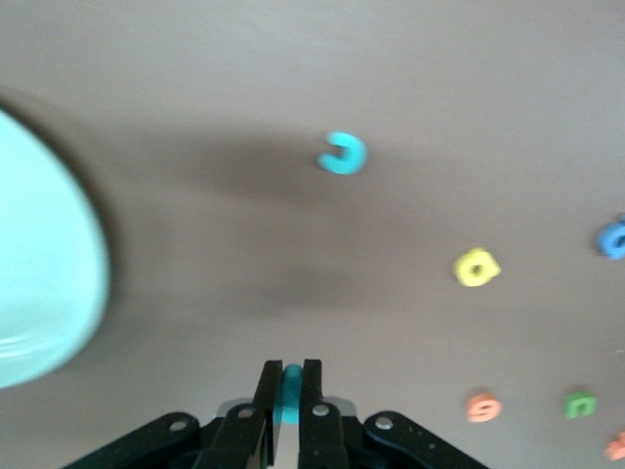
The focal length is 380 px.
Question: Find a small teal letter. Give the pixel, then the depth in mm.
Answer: column 290, row 392, 150 mm

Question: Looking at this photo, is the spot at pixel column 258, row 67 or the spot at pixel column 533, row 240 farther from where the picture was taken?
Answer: The spot at pixel column 533, row 240.

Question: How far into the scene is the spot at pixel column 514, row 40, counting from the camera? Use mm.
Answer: Looks like 220 mm.

